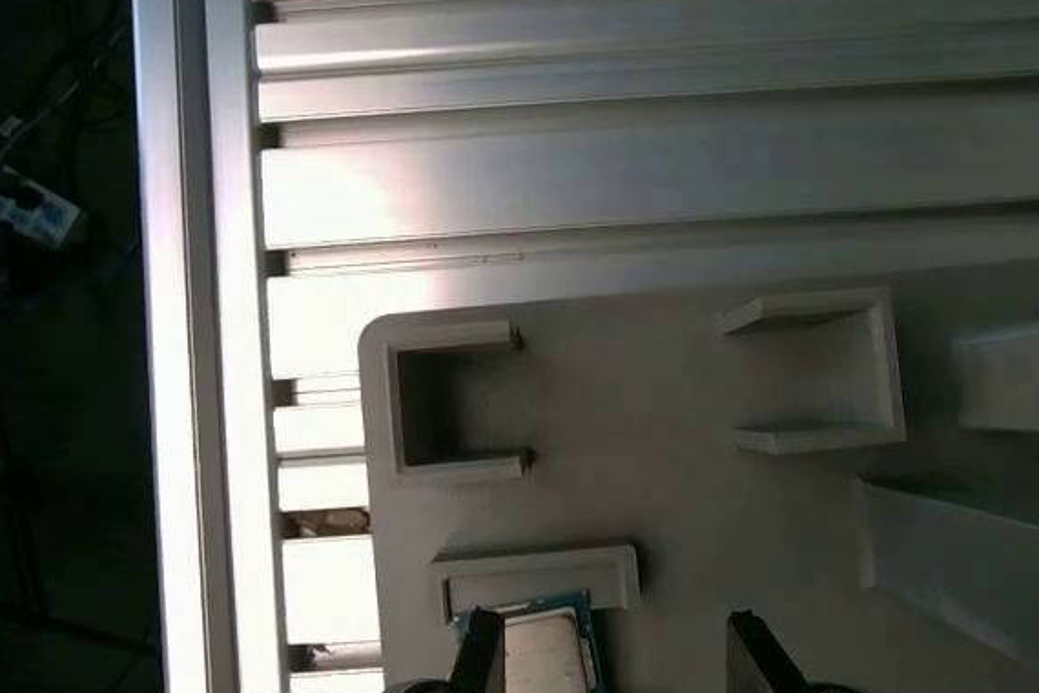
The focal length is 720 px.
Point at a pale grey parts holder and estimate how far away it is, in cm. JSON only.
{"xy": [839, 334], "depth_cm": 19.3}
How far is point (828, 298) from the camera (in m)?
0.174
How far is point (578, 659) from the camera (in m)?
0.194
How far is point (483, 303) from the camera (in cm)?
21.7
